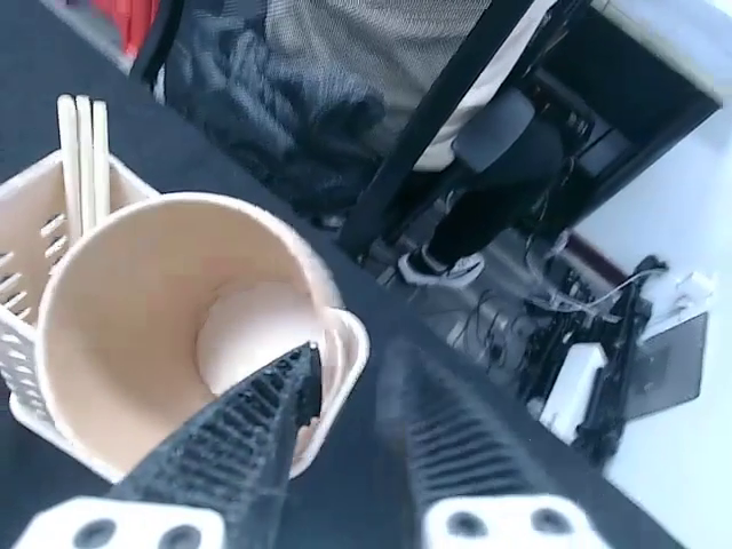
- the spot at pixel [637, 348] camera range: 106 cm.
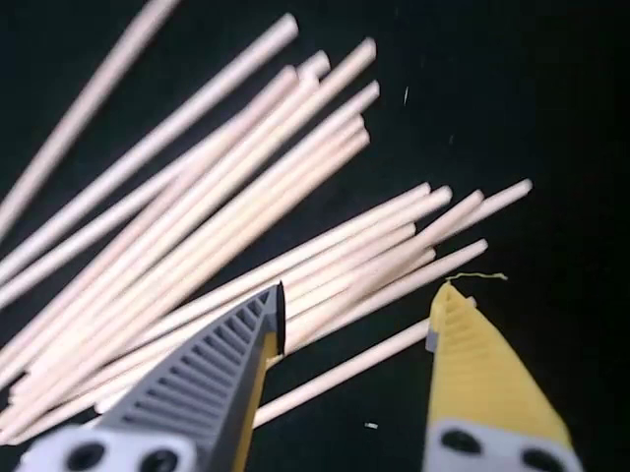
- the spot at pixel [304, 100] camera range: 18 cm.
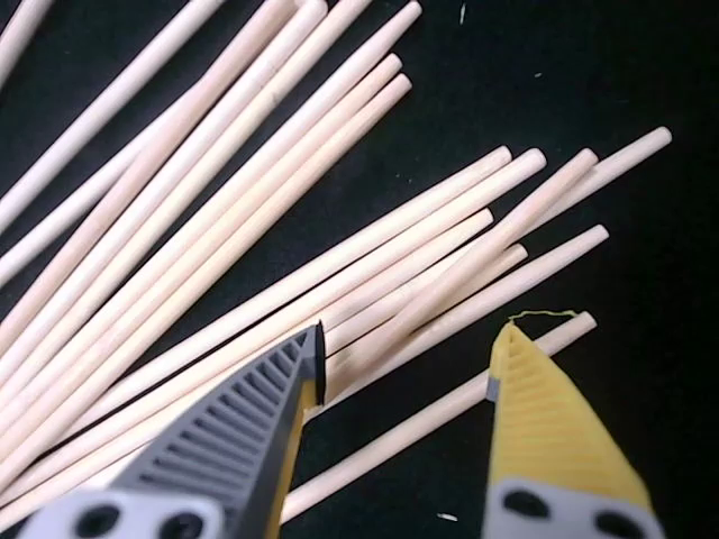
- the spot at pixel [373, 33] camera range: 13 cm.
